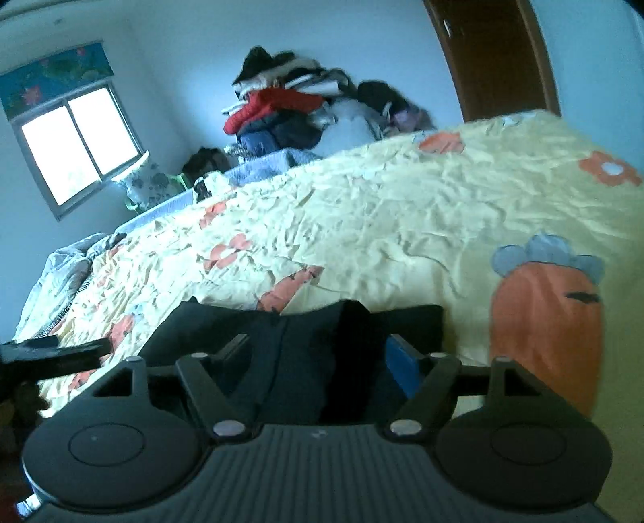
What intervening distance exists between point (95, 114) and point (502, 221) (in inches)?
122.55

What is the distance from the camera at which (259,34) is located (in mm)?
1933

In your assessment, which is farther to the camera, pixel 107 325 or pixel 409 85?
pixel 409 85

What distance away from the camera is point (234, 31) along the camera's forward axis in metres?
1.93

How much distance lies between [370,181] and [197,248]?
35.9 cm

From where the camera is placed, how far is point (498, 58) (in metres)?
1.50

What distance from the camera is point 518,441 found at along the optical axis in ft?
0.15

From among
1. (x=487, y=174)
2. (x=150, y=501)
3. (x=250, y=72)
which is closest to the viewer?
(x=150, y=501)

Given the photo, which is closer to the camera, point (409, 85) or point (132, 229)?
point (132, 229)

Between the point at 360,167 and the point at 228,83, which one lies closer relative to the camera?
the point at 360,167

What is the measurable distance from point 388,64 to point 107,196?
8.298 feet

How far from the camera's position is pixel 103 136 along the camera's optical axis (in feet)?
6.62

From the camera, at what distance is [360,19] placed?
5.576 feet

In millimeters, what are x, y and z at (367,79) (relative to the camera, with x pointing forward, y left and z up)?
(2016, -389, 1515)

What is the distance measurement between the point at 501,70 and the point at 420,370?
249.2cm

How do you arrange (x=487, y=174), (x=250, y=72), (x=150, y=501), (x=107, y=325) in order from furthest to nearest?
1. (x=250, y=72)
2. (x=107, y=325)
3. (x=487, y=174)
4. (x=150, y=501)

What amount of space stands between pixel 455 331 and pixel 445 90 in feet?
7.88

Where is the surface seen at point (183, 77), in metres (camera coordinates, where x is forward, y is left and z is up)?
(2.303, 1.340, 1.922)

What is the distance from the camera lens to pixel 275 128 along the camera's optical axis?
173.3 centimetres

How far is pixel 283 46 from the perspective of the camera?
197.8 cm

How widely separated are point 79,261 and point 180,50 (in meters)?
2.37

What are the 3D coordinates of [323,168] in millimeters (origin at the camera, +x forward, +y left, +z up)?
(644, -12, 228)

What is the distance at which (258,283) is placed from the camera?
362 millimetres
